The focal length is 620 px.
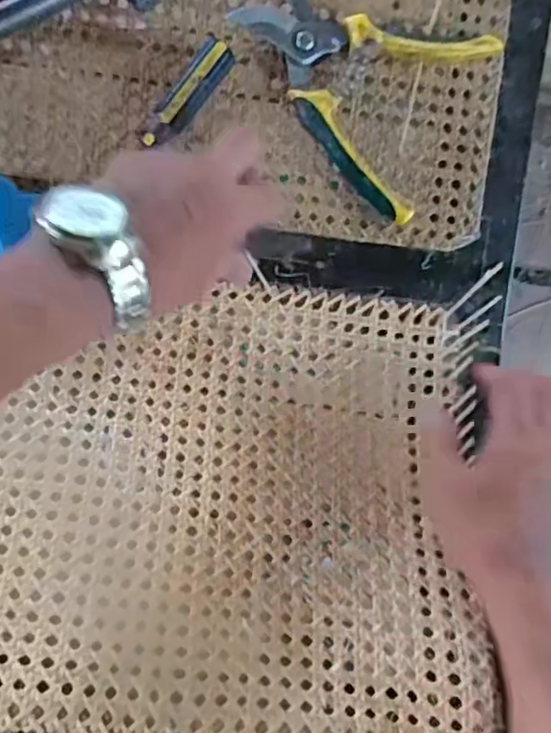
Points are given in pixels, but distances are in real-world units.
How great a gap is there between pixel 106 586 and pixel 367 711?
171 millimetres

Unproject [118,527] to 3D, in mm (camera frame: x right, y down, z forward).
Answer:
(-99, 102, 381)

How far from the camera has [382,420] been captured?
1.476ft

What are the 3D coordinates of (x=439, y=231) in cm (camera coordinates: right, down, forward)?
(12.2, -10.0, 47.7)

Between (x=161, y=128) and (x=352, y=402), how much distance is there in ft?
0.77

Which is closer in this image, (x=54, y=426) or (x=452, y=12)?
(x=54, y=426)

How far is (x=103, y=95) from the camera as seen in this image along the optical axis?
0.45 meters

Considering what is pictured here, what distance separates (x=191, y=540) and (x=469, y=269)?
0.29 meters

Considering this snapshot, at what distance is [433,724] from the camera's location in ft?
1.17

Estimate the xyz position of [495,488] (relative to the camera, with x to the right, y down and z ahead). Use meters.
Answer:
(0.128, 0.072, 0.366)

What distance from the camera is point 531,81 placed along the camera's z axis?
0.47m

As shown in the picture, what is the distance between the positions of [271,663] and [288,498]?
102mm

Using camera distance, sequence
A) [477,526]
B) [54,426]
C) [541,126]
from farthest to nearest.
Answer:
[541,126] > [54,426] > [477,526]

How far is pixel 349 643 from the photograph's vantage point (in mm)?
372

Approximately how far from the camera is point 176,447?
41.0 cm

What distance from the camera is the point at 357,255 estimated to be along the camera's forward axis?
495 mm

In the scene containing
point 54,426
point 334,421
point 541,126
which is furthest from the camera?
point 541,126

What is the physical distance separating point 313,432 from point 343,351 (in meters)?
0.07

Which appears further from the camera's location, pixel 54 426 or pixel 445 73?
pixel 445 73

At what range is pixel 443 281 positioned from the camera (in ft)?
1.58

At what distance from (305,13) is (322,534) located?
0.36 metres

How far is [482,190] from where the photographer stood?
0.48 metres
